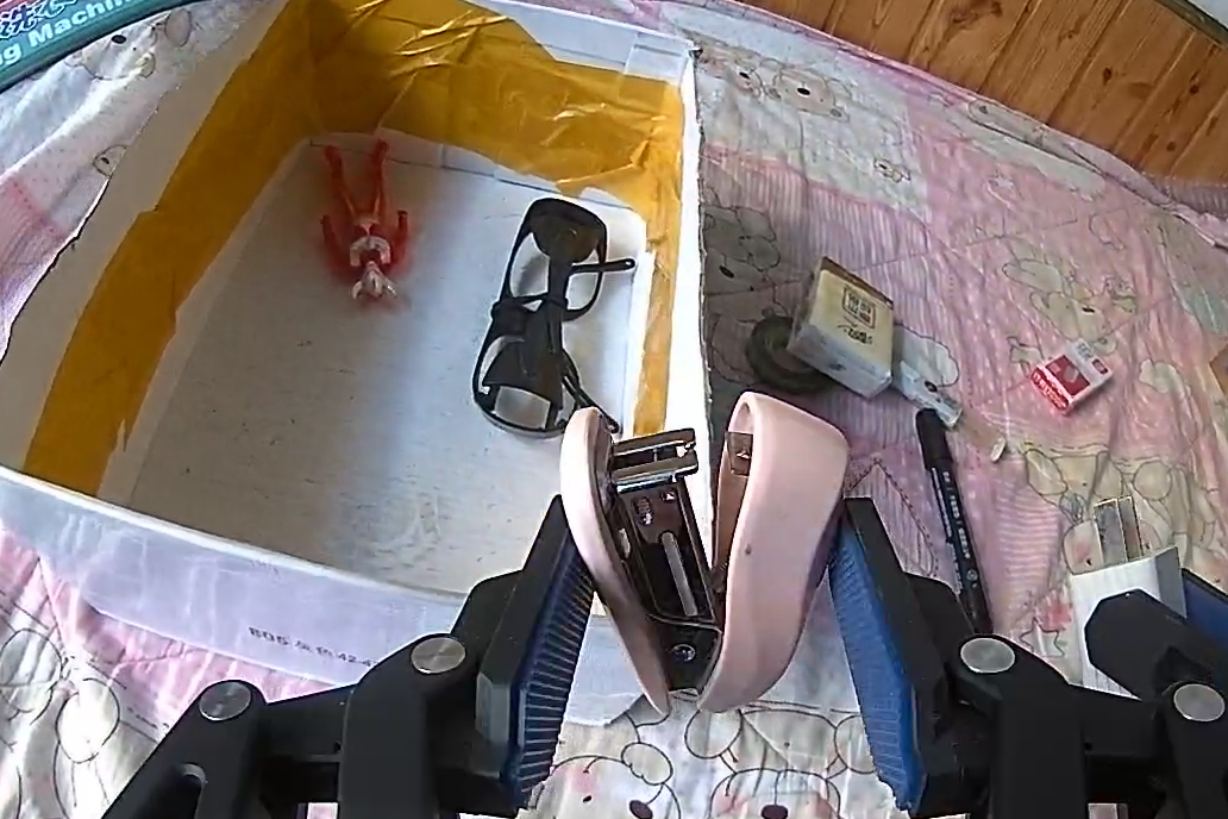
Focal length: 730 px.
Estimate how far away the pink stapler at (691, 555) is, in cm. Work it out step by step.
Actual span ≈ 3.6 cm
Edges: (587, 565), (830, 543)
Span in pixels = √((830 − 587)² + (565 − 543)²) = 244 px
Distance from the camera = focal length × actual span ÷ span in pixels = 730 × 3.6 ÷ 244 = 10.8 cm
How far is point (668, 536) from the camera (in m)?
0.108
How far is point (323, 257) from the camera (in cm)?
34.7
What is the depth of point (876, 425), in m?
0.395
